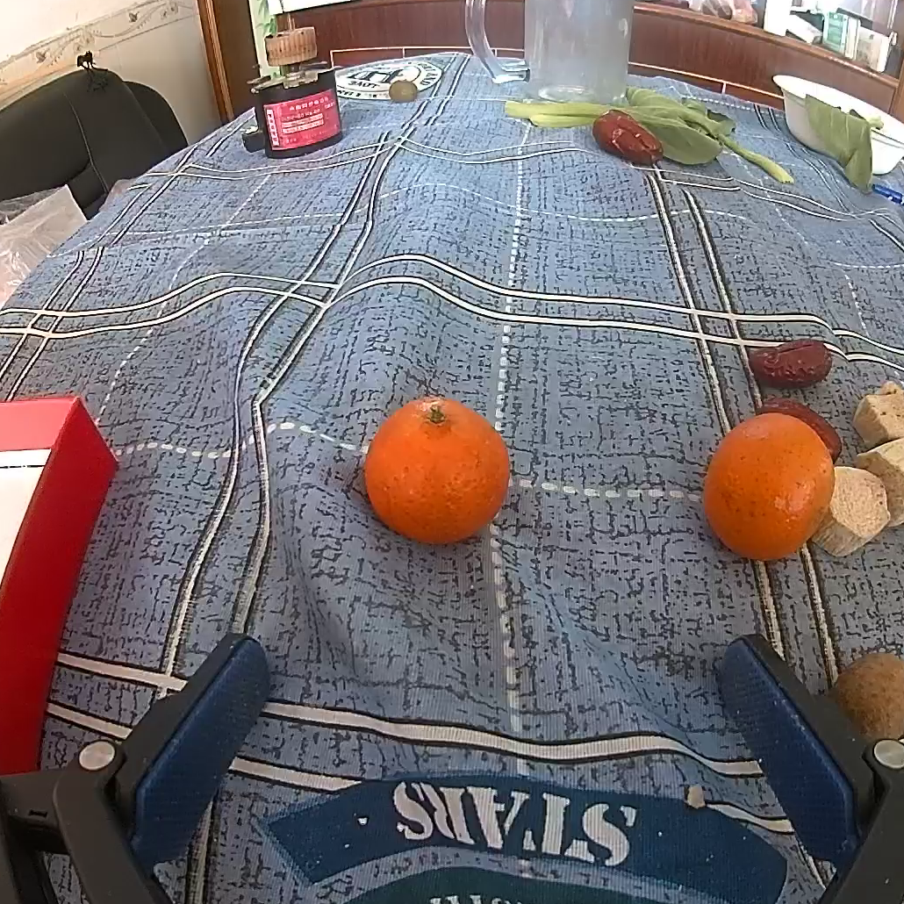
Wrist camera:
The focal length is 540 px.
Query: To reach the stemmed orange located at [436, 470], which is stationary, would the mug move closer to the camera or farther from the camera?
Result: closer
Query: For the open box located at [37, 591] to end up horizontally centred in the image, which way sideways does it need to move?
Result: right
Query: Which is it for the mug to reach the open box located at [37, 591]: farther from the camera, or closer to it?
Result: closer
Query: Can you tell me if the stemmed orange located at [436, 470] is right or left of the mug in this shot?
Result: left
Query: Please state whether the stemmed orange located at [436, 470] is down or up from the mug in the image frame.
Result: down
